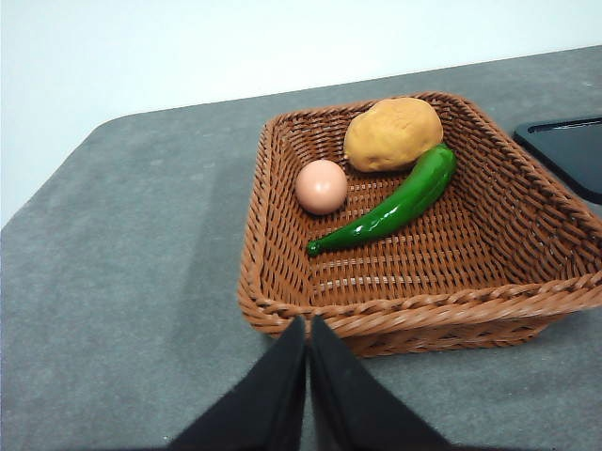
Operator: Note to self: check how much farther the spot at pixel (528, 111) is from the camera than the wicker basket at (283, 236). Roughly is fine.
Robot: 224 millimetres.
Operator: what's the real distance the green pepper at (391, 203) to the orange-yellow fruit at (392, 134)
Roughly is fine.
Robot: 77 millimetres.
Operator: Depth reading at the green pepper at (391, 203)? Roughly is fine.
Robot: 319 millimetres.
Operator: For this image, determine the depth of the orange-yellow fruit at (392, 134). Roughly is fine.
Robot: 365 millimetres.
Operator: Find the distance between the black tray at (568, 150) and the camera. Roughly is fine.
Robot: 423 millimetres.
Operator: For the spot at pixel (286, 42) and the spot at pixel (127, 427), how much farther from the camera is the first? Roughly is fine.
Robot: 426 millimetres.
